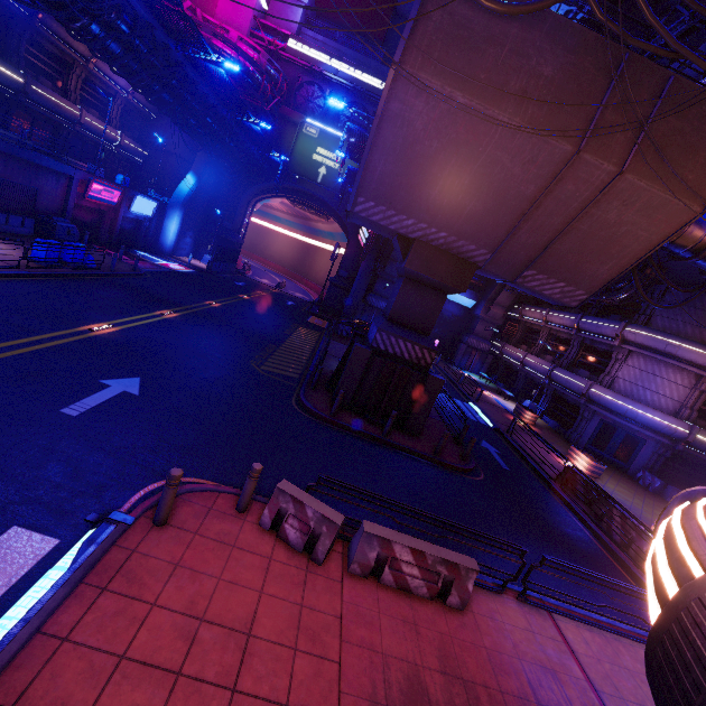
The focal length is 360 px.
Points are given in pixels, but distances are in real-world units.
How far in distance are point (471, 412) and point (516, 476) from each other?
8.25 m

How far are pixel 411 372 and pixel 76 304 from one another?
1415 cm

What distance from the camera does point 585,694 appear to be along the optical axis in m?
6.40

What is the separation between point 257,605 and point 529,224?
521 inches

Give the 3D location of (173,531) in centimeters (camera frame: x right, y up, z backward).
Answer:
(-313, -311, -622)

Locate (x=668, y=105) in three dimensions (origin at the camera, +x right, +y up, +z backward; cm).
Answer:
(885, 693, -1010)

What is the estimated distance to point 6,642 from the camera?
4013 mm

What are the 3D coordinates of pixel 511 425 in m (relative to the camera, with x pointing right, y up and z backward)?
(9.58, -4.36, -21.67)

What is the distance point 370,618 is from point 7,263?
64.9ft

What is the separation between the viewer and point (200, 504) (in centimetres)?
702

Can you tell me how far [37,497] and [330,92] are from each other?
46880mm

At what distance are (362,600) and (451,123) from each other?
40.2ft

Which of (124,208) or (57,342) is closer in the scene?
(57,342)

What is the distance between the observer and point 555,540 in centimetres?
1180

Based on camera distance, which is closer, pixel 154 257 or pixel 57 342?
pixel 57 342

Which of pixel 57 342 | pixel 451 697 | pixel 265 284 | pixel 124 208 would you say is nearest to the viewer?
pixel 451 697

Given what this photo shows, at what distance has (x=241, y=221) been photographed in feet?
143

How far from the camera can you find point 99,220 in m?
28.4

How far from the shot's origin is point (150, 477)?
7.44 m

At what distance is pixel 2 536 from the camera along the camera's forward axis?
5246mm

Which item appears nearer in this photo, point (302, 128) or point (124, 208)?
point (124, 208)

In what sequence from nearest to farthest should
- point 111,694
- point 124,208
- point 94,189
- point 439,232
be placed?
point 111,694
point 439,232
point 94,189
point 124,208

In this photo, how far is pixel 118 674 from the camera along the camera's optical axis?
4144 mm
